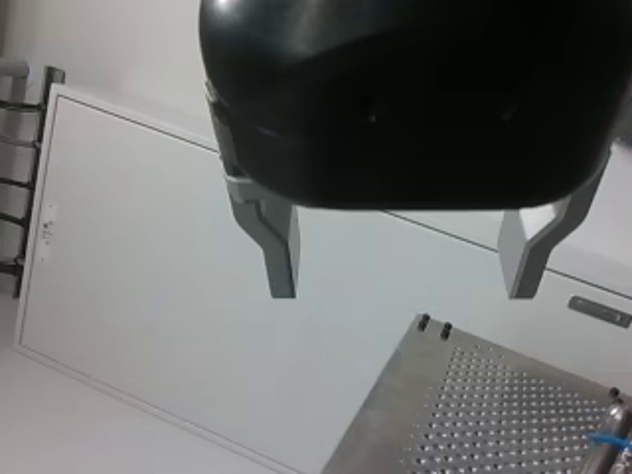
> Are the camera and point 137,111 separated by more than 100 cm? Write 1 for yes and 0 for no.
1
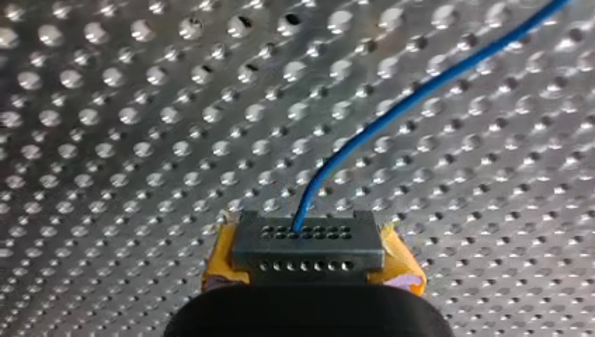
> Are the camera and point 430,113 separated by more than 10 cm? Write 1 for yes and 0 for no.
1
